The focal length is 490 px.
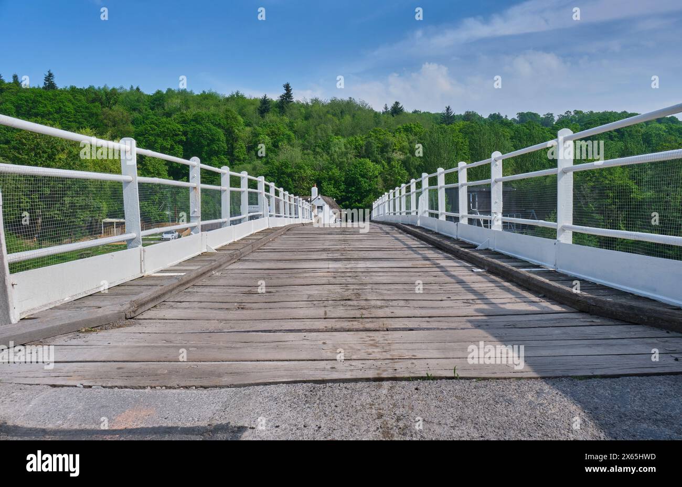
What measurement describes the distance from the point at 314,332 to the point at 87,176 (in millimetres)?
2271

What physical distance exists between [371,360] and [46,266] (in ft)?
7.63

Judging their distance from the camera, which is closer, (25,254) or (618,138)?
(25,254)

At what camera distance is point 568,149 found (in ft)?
15.3

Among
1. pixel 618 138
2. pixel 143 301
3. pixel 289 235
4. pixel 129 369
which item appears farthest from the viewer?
pixel 618 138

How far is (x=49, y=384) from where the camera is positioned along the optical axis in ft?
7.34

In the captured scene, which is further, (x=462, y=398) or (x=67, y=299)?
(x=67, y=299)

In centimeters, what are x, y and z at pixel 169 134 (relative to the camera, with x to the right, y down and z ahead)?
(-2734, -1738, 7781)

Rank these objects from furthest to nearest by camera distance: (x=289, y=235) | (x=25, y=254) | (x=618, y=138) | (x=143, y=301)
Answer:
1. (x=618, y=138)
2. (x=289, y=235)
3. (x=143, y=301)
4. (x=25, y=254)

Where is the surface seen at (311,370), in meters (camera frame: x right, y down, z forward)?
(-0.14, 0.62, 2.40)

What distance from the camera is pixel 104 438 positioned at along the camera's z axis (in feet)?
5.78

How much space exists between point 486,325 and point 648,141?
26.5m

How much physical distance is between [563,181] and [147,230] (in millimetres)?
4168

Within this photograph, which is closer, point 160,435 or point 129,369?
point 160,435

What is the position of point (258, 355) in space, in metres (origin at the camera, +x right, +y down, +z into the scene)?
(-0.45, 0.61, 2.65)

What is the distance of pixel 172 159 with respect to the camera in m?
5.77

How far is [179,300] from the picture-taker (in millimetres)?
4051

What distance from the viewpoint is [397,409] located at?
6.46 ft

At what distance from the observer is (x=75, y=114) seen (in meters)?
61.6

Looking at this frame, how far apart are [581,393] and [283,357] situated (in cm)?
143

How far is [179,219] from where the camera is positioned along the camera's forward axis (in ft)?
19.8

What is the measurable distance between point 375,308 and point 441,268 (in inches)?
84.1

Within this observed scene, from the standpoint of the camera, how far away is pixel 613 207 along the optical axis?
416cm
